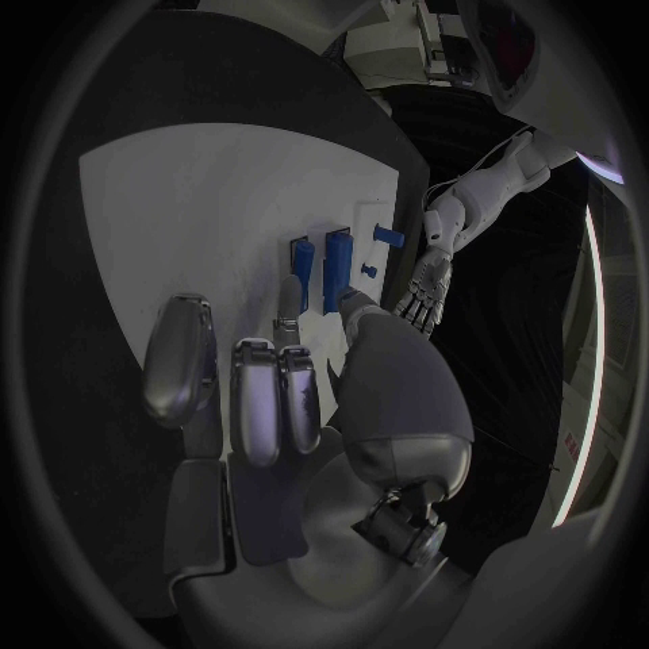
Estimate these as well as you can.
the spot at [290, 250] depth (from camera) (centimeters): 13.5
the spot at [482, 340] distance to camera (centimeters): 75.6
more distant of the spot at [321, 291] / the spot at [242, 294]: spot at [321, 291]
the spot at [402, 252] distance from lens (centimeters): 44.1
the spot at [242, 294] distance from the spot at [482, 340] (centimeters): 113.4
